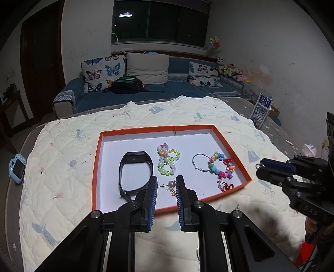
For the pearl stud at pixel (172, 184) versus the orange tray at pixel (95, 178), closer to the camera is the orange tray.
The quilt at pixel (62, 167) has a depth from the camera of 22 centimetres.
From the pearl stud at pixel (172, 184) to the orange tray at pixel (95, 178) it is 14 centimetres.
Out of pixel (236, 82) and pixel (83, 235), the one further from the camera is pixel (236, 82).
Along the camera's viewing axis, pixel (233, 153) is 27 centimetres out.
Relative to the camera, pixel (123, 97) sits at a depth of 124 centimetres.
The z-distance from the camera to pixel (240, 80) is 171 centimetres.
